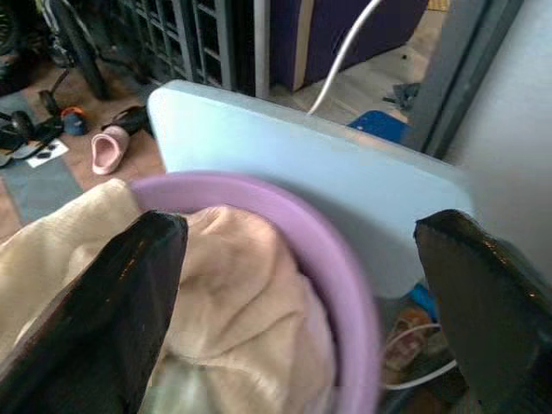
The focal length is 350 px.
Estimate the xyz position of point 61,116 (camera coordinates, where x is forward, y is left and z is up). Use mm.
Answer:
(1214, 748, 308)

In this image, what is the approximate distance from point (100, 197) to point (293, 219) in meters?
0.19

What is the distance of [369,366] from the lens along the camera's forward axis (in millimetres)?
251

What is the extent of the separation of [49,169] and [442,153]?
3.755 ft

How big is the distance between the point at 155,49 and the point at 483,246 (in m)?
1.41

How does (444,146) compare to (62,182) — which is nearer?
(444,146)

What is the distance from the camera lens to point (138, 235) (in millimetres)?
79

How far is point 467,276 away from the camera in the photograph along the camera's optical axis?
78mm

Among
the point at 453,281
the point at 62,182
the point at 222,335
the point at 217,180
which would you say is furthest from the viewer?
the point at 62,182

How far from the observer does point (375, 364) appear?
0.835ft

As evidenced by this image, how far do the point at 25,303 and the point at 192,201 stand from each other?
164 mm

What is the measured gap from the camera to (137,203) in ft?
1.18

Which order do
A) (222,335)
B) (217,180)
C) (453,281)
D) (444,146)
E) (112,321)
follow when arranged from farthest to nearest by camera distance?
(444,146) > (217,180) > (222,335) > (453,281) > (112,321)

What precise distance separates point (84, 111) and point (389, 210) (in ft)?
4.31

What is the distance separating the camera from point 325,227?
324 mm

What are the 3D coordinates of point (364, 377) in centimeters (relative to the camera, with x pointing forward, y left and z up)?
(24.5, -6.2, -12.1)

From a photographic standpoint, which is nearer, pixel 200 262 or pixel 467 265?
pixel 467 265

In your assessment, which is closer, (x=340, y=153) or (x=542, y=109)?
(x=340, y=153)

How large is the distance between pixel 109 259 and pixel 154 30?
136.3 cm

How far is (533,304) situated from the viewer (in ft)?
0.20

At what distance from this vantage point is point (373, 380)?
246 mm

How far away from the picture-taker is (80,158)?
3.777ft

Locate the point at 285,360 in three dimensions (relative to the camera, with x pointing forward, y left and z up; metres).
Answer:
(0.282, -0.007, -0.126)
